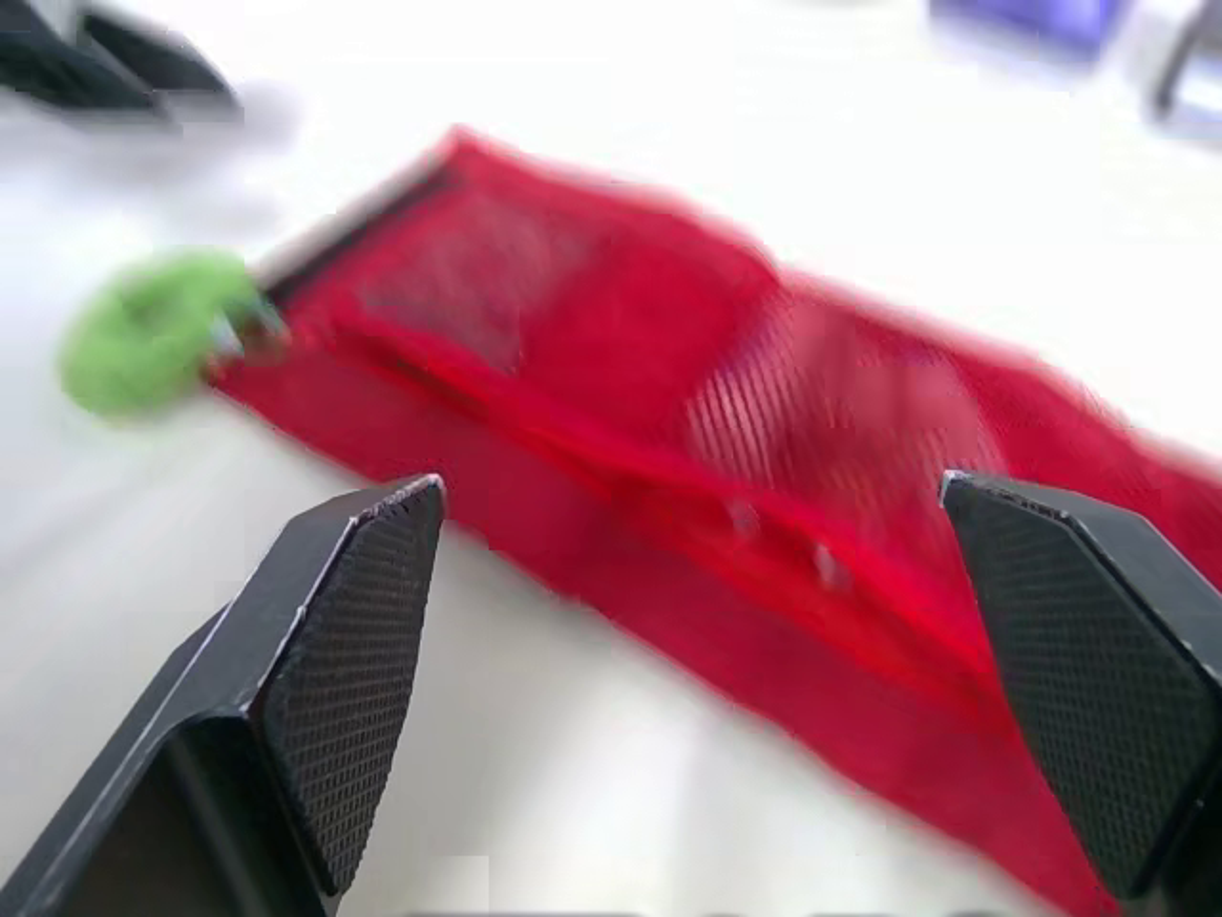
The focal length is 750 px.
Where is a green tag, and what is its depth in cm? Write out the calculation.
Location: (144, 337)
Endpoints: (62, 384), (254, 281)
Size in pixels = √((254 - 62)² + (384 - 281)²) = 218 px
Physical size ≈ 7.7 cm
Depth = focal length · physical size / size in pixels = 750 · 7.7 / 218 = 26.5 cm
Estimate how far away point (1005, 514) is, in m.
0.086
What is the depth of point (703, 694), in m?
0.208
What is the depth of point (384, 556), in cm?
7.9
